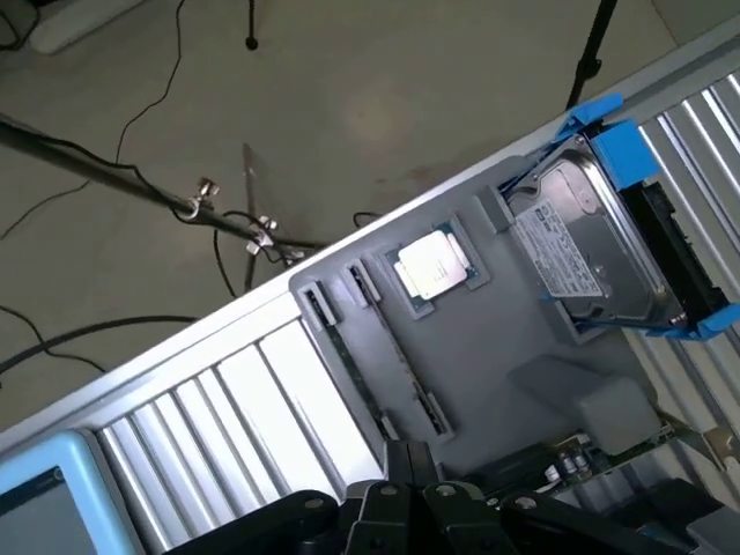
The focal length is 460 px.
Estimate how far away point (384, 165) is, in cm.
123.3
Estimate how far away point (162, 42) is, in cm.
127.2
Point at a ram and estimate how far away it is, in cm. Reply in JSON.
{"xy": [355, 375], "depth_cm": 33.2}
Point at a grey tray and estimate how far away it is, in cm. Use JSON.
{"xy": [509, 335], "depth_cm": 34.5}
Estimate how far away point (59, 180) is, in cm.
127.1
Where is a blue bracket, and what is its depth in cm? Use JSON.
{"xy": [626, 154], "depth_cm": 19.5}
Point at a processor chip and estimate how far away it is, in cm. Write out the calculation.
Location: (434, 266)
Edges: (401, 283), (461, 248)
Size in pixels = √((461 − 401)² + (283 − 248)²) = 69 px
Actual size ≈ 5.1 cm
Distance from the camera = focal length × actual size / size in pixels = 460 × 5.1 / 69 = 34.0 cm
